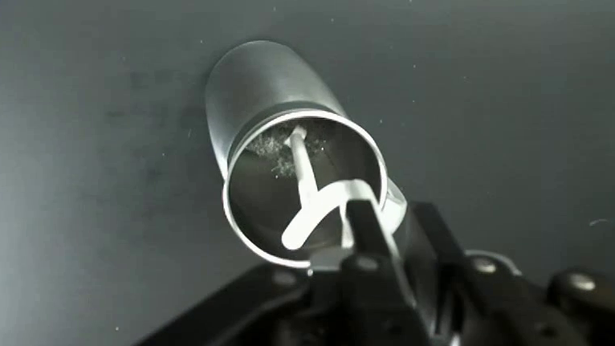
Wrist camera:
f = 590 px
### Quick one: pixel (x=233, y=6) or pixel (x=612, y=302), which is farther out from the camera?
pixel (x=233, y=6)

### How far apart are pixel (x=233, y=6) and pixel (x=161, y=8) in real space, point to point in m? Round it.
0.06 m

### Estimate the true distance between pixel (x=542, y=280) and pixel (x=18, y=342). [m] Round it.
0.54 m

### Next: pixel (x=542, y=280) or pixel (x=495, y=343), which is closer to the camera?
pixel (x=495, y=343)

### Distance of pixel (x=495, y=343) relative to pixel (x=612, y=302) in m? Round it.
0.03 m

